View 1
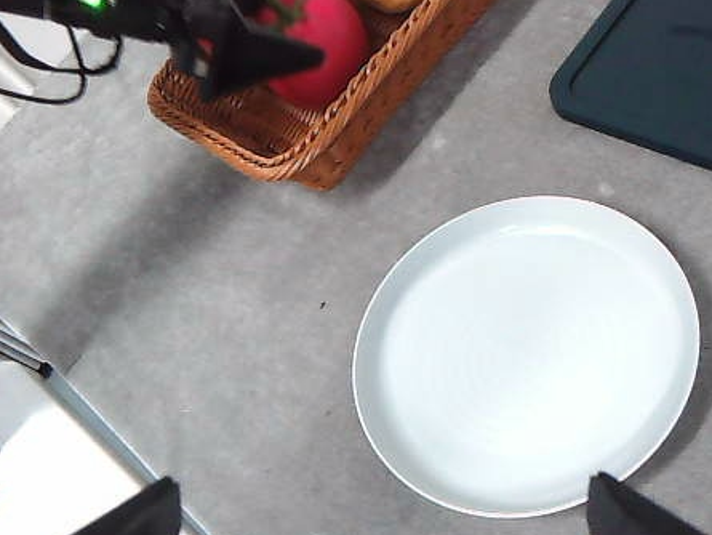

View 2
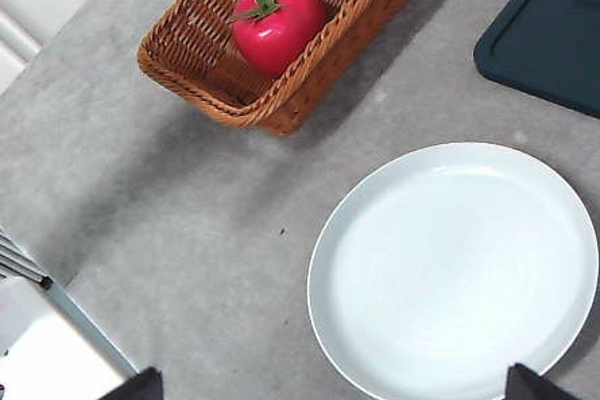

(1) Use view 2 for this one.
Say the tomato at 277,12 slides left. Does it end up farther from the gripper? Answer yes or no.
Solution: Yes
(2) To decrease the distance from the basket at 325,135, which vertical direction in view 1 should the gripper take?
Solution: Up
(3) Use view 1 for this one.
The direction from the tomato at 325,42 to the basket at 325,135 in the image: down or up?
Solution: Down
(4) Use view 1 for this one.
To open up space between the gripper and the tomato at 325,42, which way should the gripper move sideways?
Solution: Right
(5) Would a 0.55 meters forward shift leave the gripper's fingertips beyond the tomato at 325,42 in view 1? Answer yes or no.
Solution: Yes
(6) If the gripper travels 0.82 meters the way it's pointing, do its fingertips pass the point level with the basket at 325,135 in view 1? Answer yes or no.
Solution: Yes
